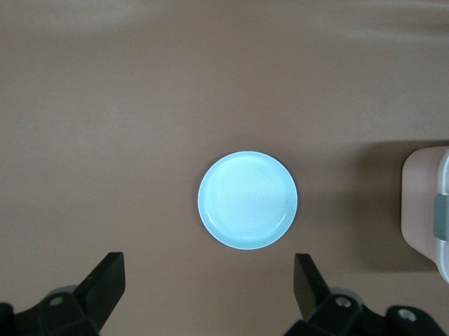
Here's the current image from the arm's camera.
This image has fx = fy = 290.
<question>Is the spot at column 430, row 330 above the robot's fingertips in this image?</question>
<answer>no</answer>
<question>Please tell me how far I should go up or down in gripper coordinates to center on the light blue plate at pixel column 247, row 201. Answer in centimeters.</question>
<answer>down: 4.9 centimeters</answer>
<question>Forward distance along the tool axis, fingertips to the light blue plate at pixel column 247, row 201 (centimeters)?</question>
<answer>38.7 centimeters</answer>
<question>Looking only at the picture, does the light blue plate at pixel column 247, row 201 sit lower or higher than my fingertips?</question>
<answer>higher</answer>
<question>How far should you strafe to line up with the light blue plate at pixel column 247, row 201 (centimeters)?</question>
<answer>right: 4.8 centimeters</answer>
